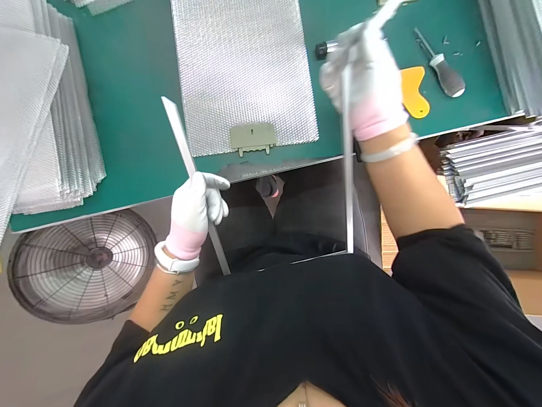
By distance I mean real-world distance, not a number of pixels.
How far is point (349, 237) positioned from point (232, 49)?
1.429 feet

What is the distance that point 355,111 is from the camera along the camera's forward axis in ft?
1.08

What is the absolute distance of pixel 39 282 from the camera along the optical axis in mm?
766

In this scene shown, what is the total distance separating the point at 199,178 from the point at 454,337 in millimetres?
332

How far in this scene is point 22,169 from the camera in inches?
13.52

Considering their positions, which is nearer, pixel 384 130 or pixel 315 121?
pixel 384 130

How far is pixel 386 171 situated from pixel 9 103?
0.59 metres

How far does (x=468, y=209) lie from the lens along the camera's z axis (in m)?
1.05

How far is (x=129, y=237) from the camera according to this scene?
961mm

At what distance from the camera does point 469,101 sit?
1.628 feet

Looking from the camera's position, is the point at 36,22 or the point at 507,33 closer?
the point at 36,22

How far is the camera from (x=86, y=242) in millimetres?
861

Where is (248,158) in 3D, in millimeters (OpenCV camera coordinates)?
(-45, -88, 449)

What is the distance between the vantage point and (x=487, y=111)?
0.47 metres

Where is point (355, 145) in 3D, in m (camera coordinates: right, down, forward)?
(0.132, -0.091, 0.358)

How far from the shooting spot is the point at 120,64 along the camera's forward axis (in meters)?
0.49

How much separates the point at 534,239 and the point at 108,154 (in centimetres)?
150.6

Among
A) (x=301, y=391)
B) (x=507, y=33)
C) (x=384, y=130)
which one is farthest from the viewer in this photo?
(x=507, y=33)

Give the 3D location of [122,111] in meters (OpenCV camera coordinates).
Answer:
(-0.310, -0.191, 0.477)

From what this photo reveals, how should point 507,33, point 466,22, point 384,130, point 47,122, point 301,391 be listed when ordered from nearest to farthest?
point 301,391 < point 384,130 < point 47,122 < point 507,33 < point 466,22

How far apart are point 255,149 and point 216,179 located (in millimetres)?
128

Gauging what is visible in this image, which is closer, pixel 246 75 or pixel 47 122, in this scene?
pixel 47 122

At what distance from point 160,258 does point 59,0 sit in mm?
551
